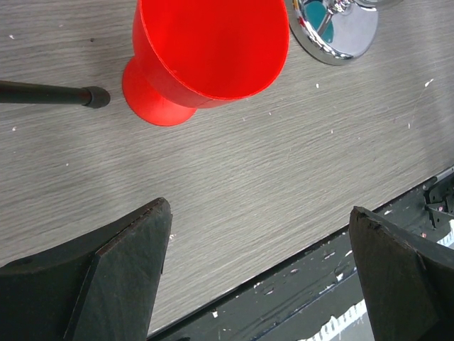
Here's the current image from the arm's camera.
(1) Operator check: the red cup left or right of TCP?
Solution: left
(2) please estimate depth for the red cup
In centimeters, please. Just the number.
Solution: 23
